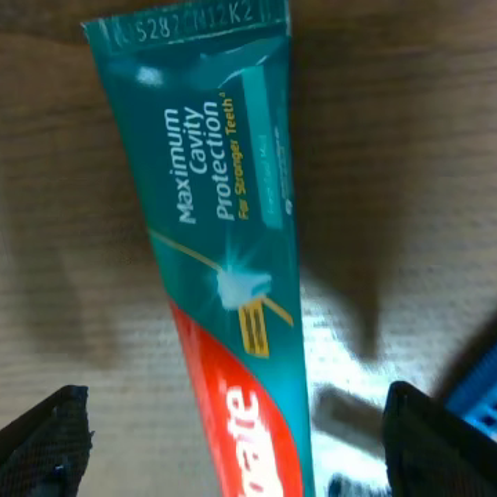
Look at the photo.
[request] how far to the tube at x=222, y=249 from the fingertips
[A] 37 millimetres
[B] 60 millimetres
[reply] [A] 37 millimetres
